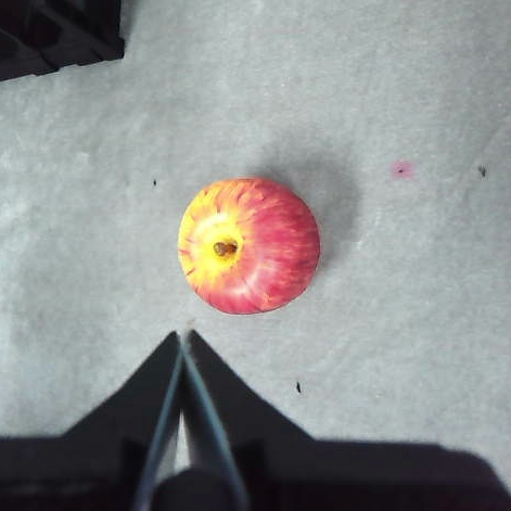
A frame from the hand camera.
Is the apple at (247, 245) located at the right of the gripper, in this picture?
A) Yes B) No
A
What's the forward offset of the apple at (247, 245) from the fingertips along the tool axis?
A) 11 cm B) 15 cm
A
